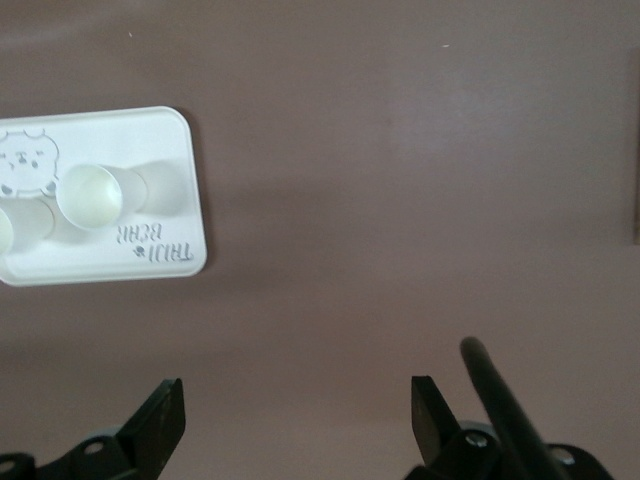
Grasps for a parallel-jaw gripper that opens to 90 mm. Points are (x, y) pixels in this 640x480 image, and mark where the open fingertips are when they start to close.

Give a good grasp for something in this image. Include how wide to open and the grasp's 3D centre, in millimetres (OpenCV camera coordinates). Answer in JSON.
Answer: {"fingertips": [[98, 157], [117, 229]], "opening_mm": 90, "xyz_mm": [-264, -58, 474]}

